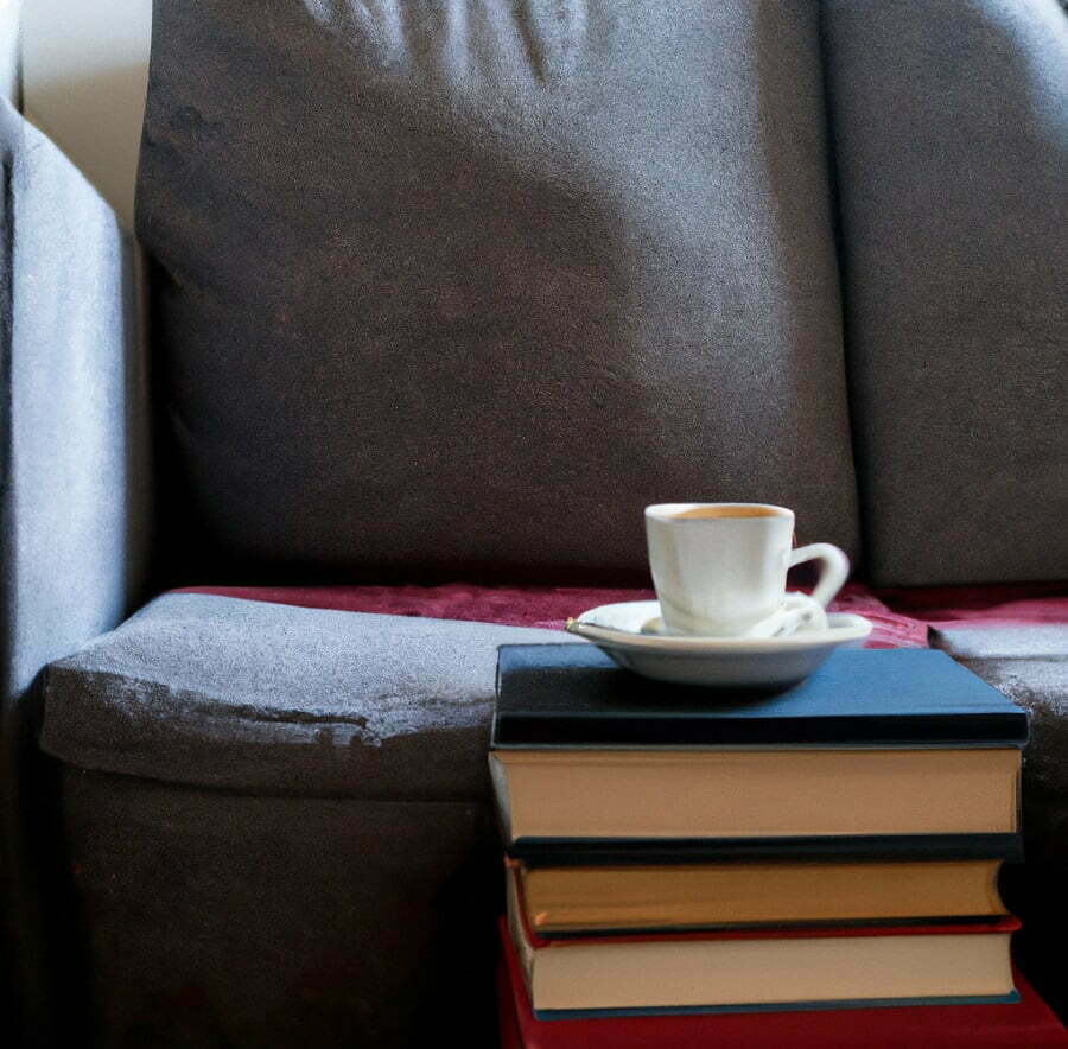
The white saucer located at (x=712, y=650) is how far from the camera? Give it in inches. 28.2 in
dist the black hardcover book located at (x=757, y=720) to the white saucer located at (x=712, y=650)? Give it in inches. 1.4 in
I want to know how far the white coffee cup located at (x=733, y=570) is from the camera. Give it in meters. 0.764 m
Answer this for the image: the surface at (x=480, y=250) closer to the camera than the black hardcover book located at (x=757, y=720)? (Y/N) N
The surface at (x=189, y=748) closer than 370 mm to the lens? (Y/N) N
